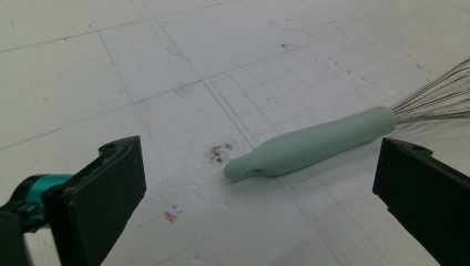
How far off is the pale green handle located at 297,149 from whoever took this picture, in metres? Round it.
Around 0.16 m
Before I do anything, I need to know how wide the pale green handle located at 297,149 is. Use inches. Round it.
Around 1 in
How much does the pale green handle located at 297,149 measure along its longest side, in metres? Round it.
Around 0.13 m
